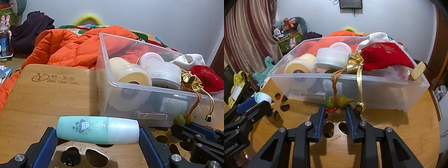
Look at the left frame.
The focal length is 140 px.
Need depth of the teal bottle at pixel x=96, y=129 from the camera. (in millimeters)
Roughly 101 mm from the viewpoint.
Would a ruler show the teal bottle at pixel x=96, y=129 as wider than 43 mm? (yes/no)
No.
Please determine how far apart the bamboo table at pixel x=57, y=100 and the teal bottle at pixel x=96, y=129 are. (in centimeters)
Around 11.5 cm, point to point.
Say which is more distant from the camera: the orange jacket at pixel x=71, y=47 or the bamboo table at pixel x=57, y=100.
The orange jacket lies farther out.
